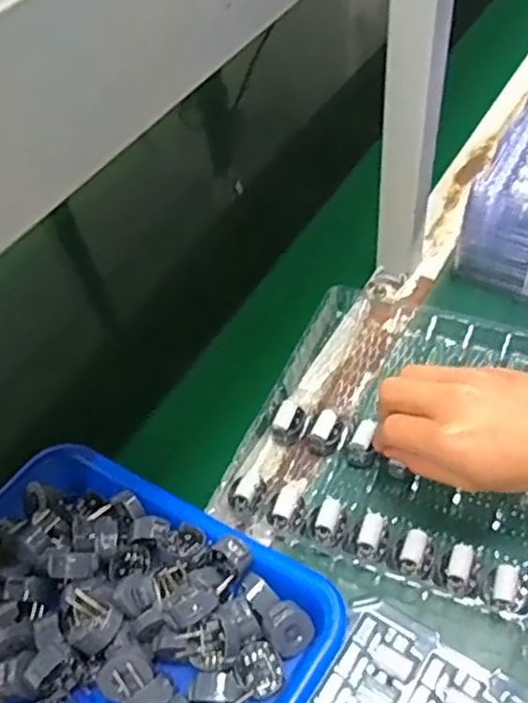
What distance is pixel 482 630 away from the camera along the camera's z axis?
1.117 feet

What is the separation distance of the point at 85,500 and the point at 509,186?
0.39m

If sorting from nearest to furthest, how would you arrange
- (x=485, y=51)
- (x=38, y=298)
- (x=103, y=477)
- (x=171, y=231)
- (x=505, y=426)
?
(x=505, y=426) < (x=103, y=477) < (x=38, y=298) < (x=171, y=231) < (x=485, y=51)

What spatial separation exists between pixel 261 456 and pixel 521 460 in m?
0.18

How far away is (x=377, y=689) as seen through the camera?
0.31 m

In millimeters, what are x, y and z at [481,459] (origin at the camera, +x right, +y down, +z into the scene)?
(116, 58, 326)

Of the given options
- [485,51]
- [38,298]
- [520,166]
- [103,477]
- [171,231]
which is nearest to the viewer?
[103,477]

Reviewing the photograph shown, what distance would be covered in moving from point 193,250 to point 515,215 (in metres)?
0.63

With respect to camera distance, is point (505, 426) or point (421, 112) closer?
point (505, 426)

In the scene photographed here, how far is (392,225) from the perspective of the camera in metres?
0.51

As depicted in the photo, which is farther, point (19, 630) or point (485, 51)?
point (485, 51)

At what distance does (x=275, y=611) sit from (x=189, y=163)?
79.7 centimetres

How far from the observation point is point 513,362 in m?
0.48

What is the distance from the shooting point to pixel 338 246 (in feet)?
1.81

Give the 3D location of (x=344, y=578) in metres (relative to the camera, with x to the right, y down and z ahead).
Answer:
(0.050, 0.141, 0.376)

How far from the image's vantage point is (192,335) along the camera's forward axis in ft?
3.47

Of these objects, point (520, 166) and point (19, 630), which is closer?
point (19, 630)

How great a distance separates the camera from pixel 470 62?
1.49m

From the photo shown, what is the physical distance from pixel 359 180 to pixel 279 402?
20.3 centimetres

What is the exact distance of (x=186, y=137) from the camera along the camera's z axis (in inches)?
38.66

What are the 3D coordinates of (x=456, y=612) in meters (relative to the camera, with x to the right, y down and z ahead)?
(0.113, 0.153, 0.348)

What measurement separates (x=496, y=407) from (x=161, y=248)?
0.76m

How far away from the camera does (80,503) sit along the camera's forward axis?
0.42 m
